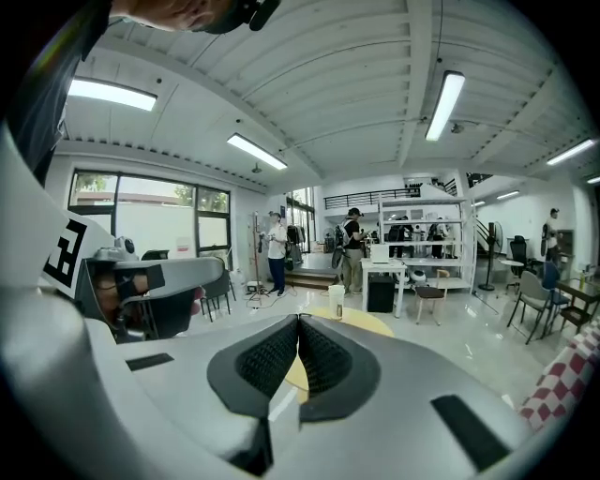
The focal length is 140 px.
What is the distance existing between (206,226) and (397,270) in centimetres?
384.7

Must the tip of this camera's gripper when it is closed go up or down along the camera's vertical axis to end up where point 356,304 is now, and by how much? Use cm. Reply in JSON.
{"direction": "down", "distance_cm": 99.5}

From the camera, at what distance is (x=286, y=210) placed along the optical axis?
539.2 cm

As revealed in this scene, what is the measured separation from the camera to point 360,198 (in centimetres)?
645.7

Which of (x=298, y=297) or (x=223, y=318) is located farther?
(x=298, y=297)

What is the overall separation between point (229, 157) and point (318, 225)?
16.813ft

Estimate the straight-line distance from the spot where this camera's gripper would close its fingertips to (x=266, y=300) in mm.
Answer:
2812

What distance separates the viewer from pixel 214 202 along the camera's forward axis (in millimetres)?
3151

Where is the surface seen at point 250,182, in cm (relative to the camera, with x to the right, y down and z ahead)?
(-137.8, -173.7, 366.4)

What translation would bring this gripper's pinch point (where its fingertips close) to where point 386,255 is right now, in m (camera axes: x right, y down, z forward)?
(1.267, 0.113, 1.750)

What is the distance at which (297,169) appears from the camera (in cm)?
322.0

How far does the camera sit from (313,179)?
3.58 metres

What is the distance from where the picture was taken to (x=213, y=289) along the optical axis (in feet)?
5.78

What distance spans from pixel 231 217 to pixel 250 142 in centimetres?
230.5

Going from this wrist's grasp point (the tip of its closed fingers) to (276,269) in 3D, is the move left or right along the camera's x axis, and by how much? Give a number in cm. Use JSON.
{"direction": "left", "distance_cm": 47.4}

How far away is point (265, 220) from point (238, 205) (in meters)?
0.83

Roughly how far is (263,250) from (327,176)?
2591 millimetres

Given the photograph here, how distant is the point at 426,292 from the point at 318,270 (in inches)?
109.62

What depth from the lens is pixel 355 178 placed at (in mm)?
3209

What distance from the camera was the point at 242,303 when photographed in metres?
2.49

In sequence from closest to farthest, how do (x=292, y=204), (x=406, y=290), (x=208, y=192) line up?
(x=406, y=290) → (x=208, y=192) → (x=292, y=204)

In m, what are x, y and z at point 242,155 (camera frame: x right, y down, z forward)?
(-1.129, -1.750, 2.395)

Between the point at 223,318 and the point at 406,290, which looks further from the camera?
the point at 406,290

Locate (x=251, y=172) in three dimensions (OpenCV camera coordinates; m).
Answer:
(-1.200, -1.777, 3.205)

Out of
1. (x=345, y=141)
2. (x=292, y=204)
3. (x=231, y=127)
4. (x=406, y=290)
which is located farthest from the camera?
(x=292, y=204)

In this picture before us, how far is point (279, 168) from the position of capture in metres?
2.41
